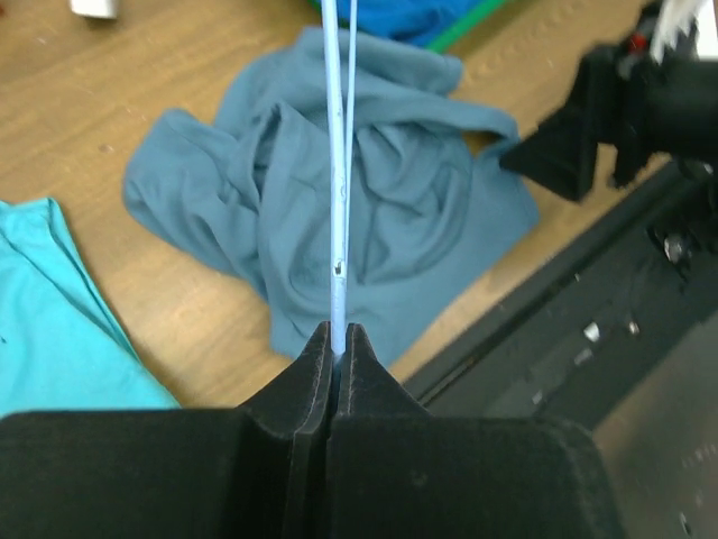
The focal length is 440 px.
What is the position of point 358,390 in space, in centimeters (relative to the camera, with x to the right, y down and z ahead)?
(-0.1, 2.3, 8.6)

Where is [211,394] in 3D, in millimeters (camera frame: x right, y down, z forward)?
(-121, 96, 350)

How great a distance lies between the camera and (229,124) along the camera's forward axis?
370 millimetres

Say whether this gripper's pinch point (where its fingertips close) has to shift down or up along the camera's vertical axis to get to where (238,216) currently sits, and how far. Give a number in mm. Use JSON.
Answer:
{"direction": "up", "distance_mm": 62}

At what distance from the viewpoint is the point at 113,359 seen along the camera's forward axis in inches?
12.32

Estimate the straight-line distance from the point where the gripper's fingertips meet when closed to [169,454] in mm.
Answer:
118

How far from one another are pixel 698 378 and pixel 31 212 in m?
0.621

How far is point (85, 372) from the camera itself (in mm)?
309

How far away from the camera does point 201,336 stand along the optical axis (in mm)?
353

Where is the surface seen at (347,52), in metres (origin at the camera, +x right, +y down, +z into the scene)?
(-0.011, -0.170, 0.334)

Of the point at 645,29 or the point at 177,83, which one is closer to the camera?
the point at 645,29

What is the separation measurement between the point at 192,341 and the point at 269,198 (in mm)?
133

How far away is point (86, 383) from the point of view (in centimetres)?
30.8

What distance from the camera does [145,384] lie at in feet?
1.024

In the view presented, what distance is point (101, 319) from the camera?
329mm

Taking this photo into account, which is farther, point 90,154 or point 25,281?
point 90,154

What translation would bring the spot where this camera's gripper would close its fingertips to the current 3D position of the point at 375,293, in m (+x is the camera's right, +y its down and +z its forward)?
(0.017, -0.003, 0.213)

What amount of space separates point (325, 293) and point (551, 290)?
224 millimetres

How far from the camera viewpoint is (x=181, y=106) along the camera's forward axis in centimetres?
37.0

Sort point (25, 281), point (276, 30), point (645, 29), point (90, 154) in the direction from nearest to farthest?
point (645, 29) < point (25, 281) < point (90, 154) < point (276, 30)

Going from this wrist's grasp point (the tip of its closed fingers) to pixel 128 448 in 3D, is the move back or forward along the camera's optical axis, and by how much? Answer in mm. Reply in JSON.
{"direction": "back", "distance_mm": 117}

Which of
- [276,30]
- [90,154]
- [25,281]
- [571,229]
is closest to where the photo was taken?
[25,281]

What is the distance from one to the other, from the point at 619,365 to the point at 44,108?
56.0 centimetres

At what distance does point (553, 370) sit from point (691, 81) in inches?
10.22

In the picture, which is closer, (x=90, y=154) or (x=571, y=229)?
(x=90, y=154)

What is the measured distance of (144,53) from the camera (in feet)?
1.207
